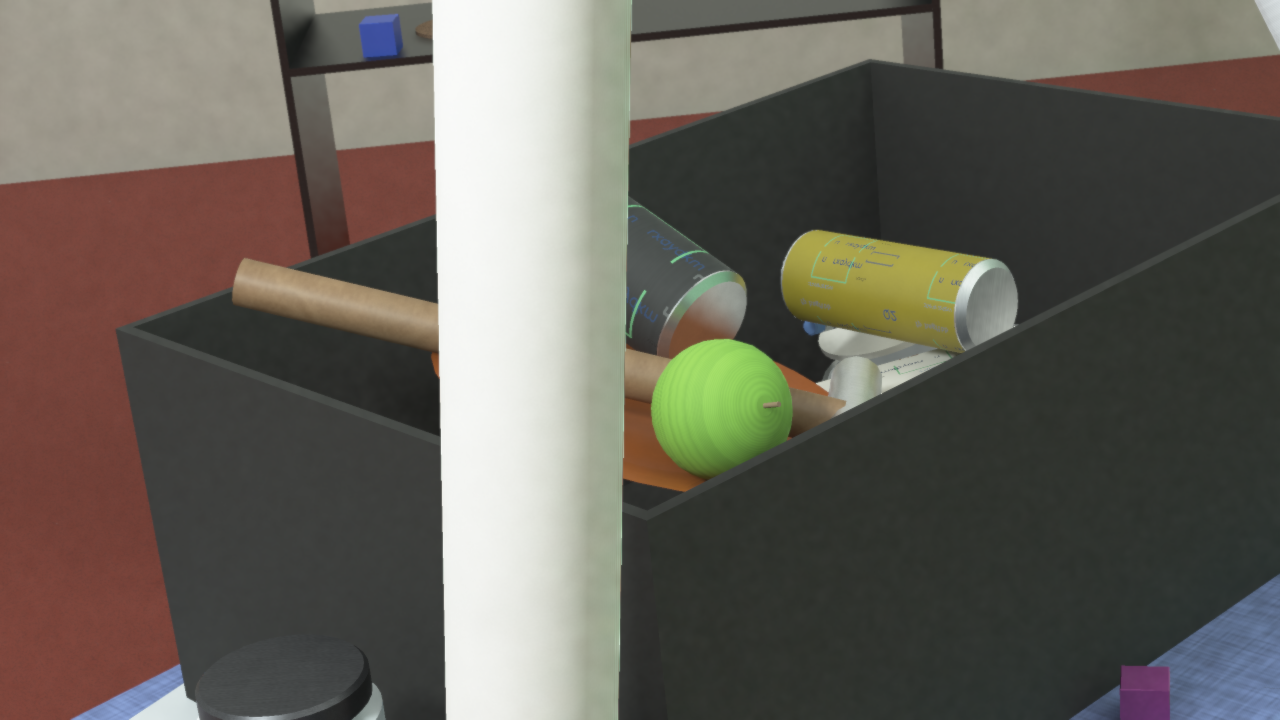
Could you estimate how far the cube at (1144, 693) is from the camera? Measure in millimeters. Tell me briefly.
Roughly 1120 millimeters.
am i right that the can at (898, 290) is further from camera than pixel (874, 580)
Yes
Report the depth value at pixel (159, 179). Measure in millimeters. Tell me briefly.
Estimated at 4521 millimeters.
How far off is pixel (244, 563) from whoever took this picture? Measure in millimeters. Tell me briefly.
Around 1156 millimeters.
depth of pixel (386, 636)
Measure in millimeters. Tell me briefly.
Looks like 1076 millimeters.
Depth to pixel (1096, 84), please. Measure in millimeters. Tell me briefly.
4508 millimeters, roughly.
